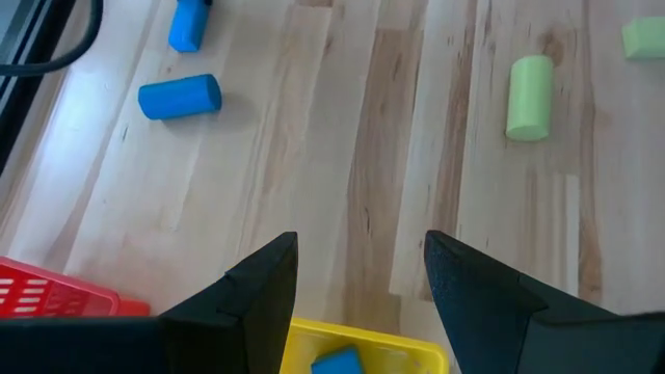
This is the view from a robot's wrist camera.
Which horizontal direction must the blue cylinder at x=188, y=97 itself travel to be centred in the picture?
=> Right
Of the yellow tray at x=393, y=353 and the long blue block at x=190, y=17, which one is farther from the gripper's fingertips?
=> The long blue block
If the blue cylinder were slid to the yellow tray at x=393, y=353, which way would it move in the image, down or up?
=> Down
